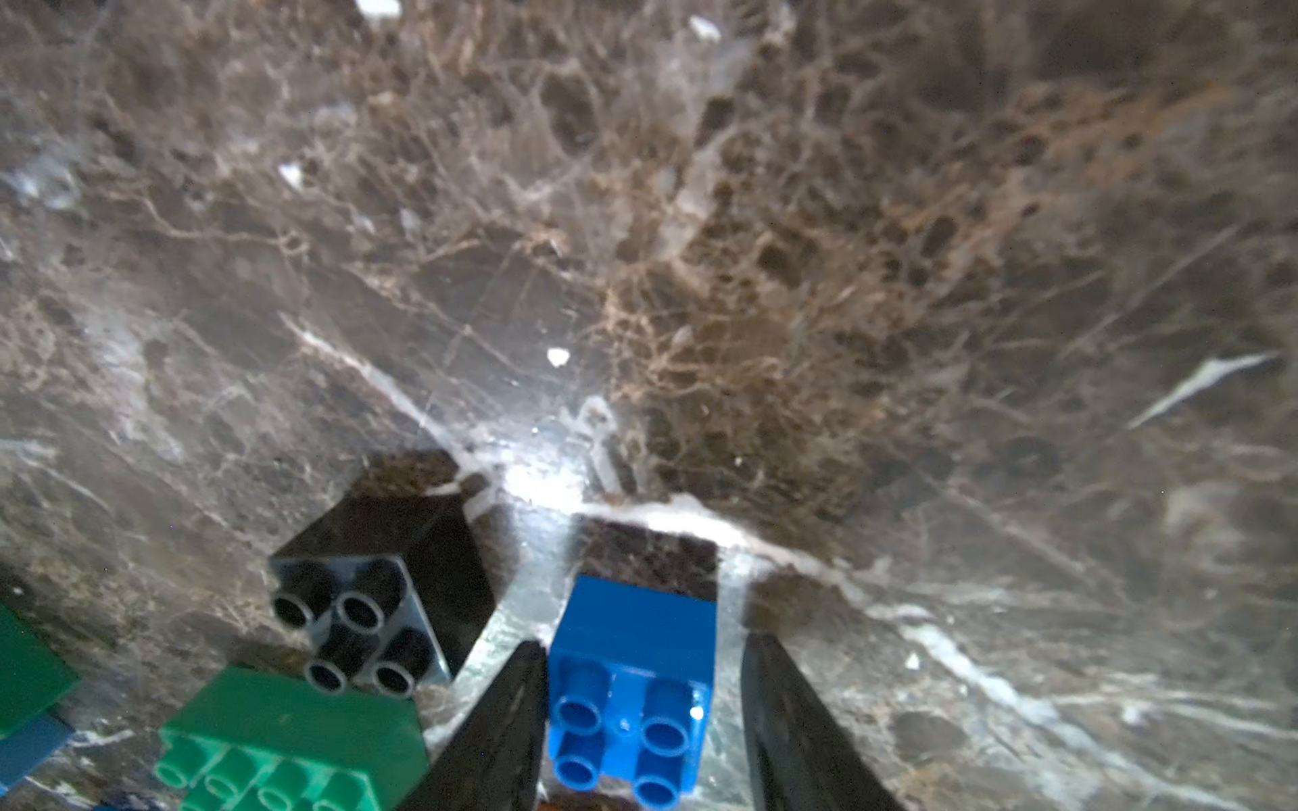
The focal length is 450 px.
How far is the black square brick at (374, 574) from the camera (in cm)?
9.0
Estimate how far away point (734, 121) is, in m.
0.067
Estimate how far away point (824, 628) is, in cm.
9.8
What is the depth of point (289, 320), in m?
0.092
